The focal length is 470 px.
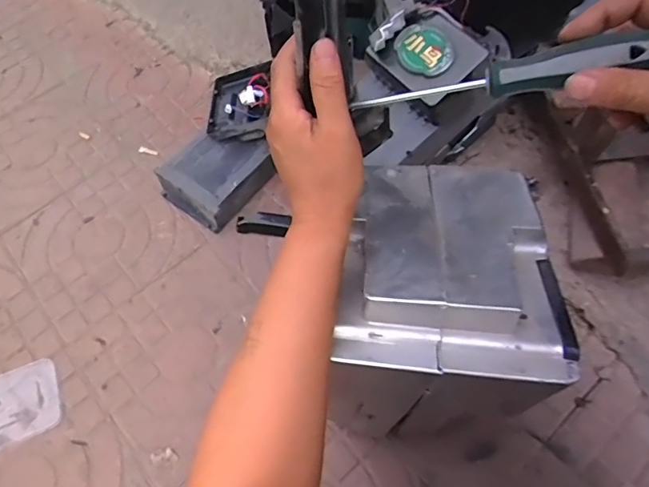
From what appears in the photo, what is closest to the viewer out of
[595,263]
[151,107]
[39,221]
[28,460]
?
[28,460]

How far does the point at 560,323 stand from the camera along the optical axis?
366 millimetres

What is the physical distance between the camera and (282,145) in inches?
13.19

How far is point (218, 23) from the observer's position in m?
1.111

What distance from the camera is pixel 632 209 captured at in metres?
0.860

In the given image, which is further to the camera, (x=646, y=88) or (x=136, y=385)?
(x=136, y=385)

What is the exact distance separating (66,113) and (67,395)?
652 mm

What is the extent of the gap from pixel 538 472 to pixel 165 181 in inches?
29.85

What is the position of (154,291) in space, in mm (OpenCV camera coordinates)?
(-305, 85, 824)

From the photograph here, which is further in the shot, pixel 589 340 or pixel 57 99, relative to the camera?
pixel 57 99

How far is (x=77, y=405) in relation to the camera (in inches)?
28.43

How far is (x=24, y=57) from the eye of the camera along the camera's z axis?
3.744ft

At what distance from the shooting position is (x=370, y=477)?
0.680m

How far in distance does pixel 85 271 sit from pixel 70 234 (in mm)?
103

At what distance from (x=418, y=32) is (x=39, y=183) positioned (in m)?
0.787

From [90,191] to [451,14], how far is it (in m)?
0.736

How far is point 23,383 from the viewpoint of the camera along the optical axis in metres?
0.735

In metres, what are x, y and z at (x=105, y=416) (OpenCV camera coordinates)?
(-0.343, 0.271, 0.715)

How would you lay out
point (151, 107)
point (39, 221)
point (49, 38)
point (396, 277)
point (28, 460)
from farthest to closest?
1. point (49, 38)
2. point (151, 107)
3. point (39, 221)
4. point (28, 460)
5. point (396, 277)

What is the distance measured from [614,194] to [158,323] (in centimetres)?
80.5

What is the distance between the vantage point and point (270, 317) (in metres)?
0.319

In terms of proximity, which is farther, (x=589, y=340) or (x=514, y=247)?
(x=589, y=340)

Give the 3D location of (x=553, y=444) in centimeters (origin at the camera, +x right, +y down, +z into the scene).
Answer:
(32.8, 28.9, 71.4)
